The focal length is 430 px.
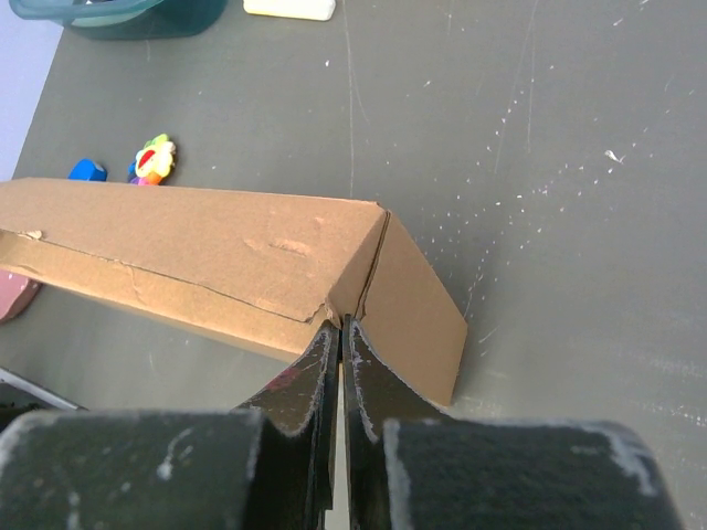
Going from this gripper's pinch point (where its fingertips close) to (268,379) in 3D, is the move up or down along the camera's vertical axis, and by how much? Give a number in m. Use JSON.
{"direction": "down", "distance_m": 0.077}

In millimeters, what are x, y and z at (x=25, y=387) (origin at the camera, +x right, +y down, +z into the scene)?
(-396, 143, 517)

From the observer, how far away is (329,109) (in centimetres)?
41.3

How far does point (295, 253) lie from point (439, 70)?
0.953 ft

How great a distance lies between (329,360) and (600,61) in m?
0.332

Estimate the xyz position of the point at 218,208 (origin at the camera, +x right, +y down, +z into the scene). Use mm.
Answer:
(-59, -26, 188)

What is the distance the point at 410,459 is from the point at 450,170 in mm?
338

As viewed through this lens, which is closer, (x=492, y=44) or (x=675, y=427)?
(x=675, y=427)

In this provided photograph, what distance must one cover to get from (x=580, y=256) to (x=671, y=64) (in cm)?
14.7

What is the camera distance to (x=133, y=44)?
582 millimetres

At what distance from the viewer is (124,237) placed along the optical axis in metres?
0.184

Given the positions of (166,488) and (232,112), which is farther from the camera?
(232,112)

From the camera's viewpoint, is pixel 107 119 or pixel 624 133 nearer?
pixel 624 133

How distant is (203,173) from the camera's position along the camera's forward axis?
18.43 inches

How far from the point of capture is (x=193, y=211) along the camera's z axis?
0.190 metres

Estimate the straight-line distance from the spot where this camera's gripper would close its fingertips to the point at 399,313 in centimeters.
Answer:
4.3

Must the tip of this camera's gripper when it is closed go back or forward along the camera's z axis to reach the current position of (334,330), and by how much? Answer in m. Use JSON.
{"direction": "back", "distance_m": 0.018}

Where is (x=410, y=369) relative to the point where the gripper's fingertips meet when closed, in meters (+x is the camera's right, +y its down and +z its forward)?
(0.032, 0.029, 0.064)

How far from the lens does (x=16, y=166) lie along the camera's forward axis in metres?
0.649

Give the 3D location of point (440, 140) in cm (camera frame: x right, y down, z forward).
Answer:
(7.2, -10.6, 35.7)

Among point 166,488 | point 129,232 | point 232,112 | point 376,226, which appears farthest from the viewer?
point 232,112

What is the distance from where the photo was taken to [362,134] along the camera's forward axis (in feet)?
1.283

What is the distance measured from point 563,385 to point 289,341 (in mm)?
209

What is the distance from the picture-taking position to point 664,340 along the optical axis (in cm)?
26.4

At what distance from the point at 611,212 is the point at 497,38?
0.174 meters

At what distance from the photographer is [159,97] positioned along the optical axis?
53.2 cm

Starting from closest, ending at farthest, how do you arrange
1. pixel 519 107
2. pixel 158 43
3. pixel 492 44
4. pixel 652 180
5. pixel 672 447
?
pixel 672 447 < pixel 652 180 < pixel 519 107 < pixel 492 44 < pixel 158 43
